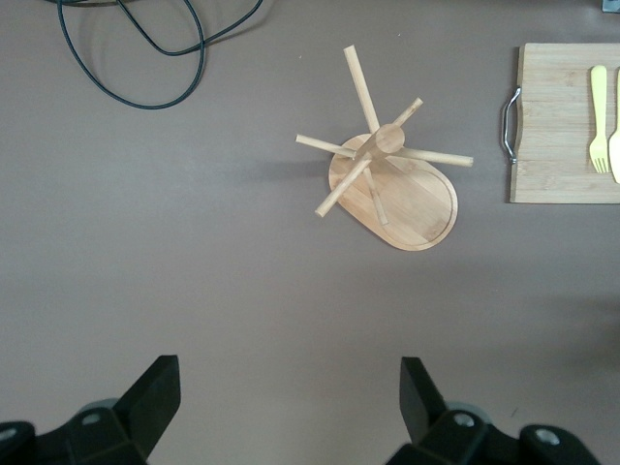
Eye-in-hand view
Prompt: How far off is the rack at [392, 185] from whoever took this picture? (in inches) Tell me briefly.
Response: The distance between the lens and the rack at [392, 185] is 23.1 in.

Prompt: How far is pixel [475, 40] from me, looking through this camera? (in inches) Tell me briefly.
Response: The range from the camera to pixel [475, 40] is 22.5 in.

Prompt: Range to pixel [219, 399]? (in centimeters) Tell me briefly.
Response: The camera is separated from pixel [219, 399] by 63.5 cm.

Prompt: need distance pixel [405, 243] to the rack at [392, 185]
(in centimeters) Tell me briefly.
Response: The segment joining pixel [405, 243] and the rack at [392, 185] has a length of 9.4 cm.

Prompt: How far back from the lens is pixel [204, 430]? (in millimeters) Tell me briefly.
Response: In this image, the depth of pixel [204, 430] is roughly 641 mm.

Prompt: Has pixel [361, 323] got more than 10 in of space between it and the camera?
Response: yes

